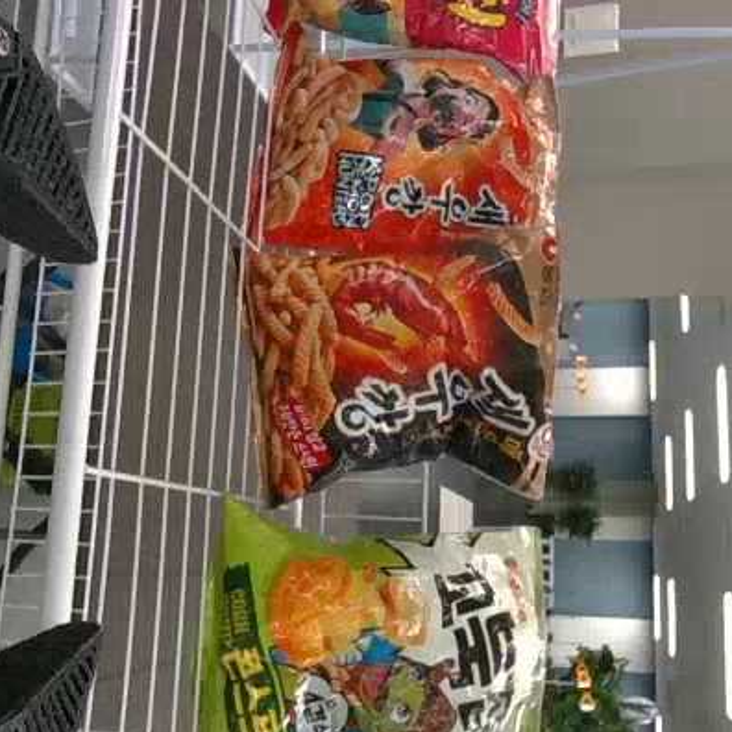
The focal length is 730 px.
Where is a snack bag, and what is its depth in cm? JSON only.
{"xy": [387, 651], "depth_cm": 41.8}
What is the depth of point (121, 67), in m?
0.323
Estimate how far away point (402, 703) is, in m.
0.422
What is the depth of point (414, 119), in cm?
48.2
